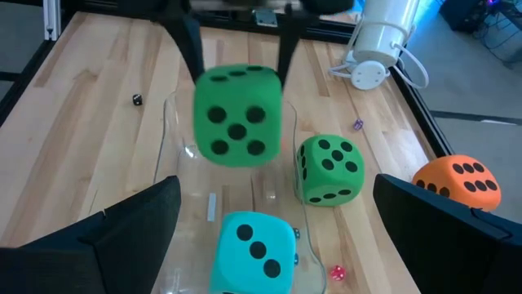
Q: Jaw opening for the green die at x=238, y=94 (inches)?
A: Somewhere near 3.0 inches.
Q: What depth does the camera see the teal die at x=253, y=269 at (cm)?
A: Approximately 25.0 centimetres.
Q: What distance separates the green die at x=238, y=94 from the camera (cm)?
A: Roughly 21.8 centimetres from the viewpoint.
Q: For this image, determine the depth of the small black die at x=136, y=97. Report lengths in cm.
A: Close to 44.1 centimetres.
